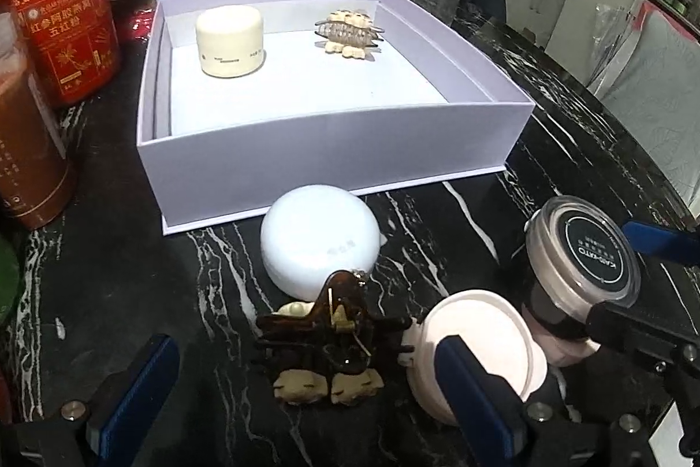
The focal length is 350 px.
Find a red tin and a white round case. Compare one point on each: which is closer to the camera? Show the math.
Red tin: pixel (56, 16), depth ≈ 17.4 cm
White round case: pixel (319, 241), depth ≈ 13.6 cm
Compare the depths: 13.6 < 17.4
Closer: white round case
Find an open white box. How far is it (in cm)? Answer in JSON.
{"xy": [319, 143], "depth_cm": 15.9}
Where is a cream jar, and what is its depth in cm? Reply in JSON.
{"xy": [230, 42], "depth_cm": 22.9}
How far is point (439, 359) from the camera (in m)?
0.11
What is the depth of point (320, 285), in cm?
13.4
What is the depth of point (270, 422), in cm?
12.8
